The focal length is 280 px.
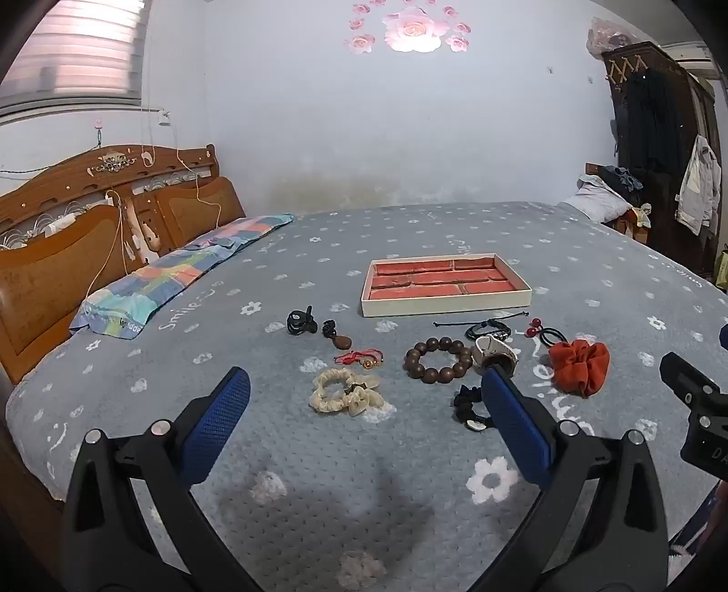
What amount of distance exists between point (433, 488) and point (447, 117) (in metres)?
1.880

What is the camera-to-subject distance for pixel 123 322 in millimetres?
526

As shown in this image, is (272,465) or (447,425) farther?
(447,425)

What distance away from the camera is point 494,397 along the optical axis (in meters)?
0.094

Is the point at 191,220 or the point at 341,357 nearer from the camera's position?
the point at 341,357

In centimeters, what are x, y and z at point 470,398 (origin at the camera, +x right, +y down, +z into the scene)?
(11.9, 12.0, 28.2)

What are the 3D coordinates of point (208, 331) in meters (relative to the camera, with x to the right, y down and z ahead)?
(-0.323, 0.085, 0.520)

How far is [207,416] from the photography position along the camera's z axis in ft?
0.245

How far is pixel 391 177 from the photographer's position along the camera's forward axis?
5.557ft

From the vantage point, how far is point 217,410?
8.1cm

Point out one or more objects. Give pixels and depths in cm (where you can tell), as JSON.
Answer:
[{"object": "cream scrunchie", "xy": [344, 391]}, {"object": "wooden headboard", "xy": [70, 232]}, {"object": "patchwork pillow", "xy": [182, 268], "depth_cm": 82.1}, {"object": "white watch", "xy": [494, 352], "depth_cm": 32.0}, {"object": "orange scrunchie", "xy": [578, 364], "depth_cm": 25.8}, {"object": "wooden bead bracelet", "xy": [437, 359]}]

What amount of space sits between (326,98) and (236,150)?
28.18 inches

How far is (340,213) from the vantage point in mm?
1660

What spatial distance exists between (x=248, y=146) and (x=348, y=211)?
0.855 metres

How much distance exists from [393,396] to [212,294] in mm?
619

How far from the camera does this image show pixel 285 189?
1766mm

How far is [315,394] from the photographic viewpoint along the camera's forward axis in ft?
1.046
